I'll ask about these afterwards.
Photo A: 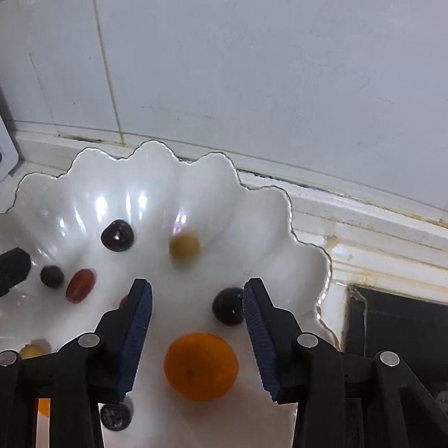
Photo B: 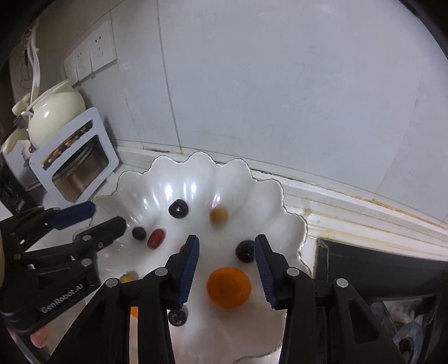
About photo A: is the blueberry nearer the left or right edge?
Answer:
left
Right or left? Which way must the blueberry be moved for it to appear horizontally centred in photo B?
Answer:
right
